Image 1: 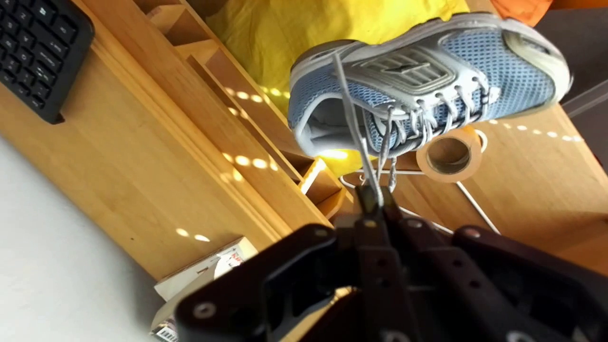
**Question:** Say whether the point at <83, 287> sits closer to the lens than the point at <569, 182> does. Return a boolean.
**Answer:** True

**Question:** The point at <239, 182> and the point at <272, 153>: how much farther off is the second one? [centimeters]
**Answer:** Around 16.4 cm.

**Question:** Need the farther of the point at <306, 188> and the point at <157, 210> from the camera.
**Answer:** The point at <306, 188>.

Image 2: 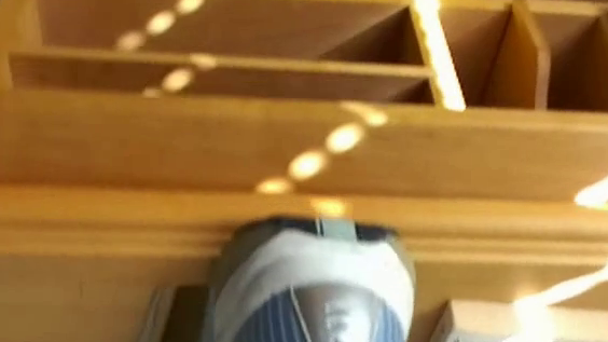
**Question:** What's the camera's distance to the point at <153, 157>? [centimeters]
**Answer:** Around 34.1 cm.

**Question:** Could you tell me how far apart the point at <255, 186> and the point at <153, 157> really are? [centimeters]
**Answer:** Around 4.7 cm.

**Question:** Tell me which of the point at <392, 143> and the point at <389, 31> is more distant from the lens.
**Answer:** The point at <389, 31>.

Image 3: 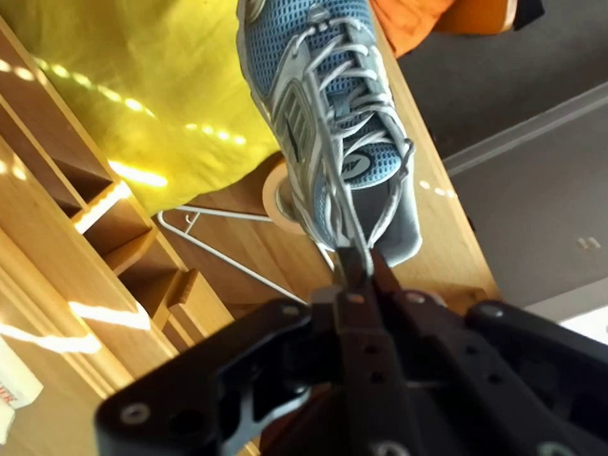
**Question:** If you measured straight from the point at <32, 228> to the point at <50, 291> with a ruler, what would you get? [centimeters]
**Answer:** Around 5.1 cm.

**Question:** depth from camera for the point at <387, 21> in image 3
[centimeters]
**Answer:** Around 63.7 cm.

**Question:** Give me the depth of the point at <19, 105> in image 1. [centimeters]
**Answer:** Around 41.8 cm.

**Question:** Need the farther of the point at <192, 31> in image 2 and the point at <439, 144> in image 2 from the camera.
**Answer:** The point at <192, 31> in image 2.

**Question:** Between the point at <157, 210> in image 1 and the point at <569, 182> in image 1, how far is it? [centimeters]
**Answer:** Around 73.3 cm.

